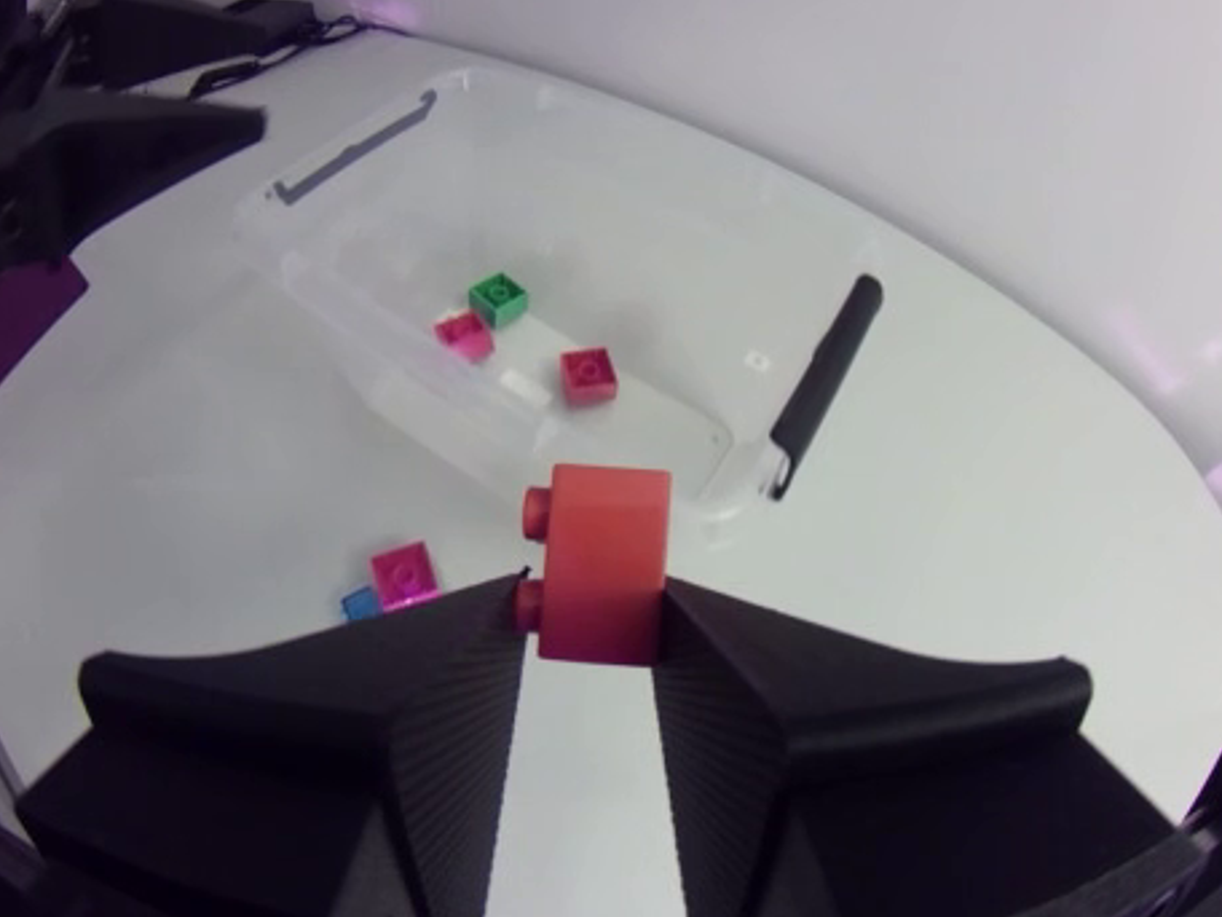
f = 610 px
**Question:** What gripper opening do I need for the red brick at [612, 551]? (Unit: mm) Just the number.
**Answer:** 20

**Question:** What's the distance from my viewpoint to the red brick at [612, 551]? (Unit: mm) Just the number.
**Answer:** 101

